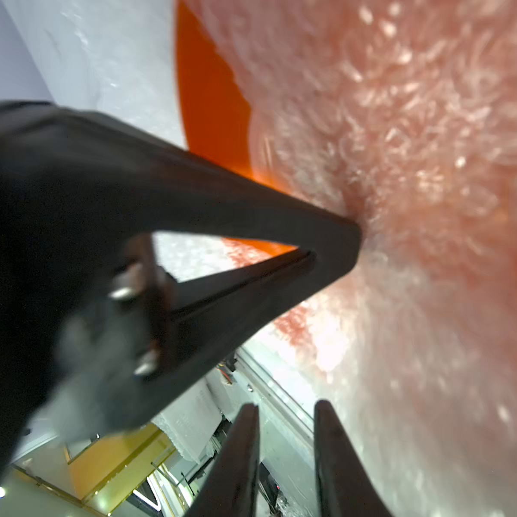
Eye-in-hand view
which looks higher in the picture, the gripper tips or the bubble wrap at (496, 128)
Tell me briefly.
The bubble wrap at (496, 128) is higher in the picture.
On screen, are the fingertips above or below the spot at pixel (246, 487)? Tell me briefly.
The fingertips appear above the spot at pixel (246, 487) in the picture.
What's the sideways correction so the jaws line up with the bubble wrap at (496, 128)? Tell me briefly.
About 0.040 m to the right, I think.
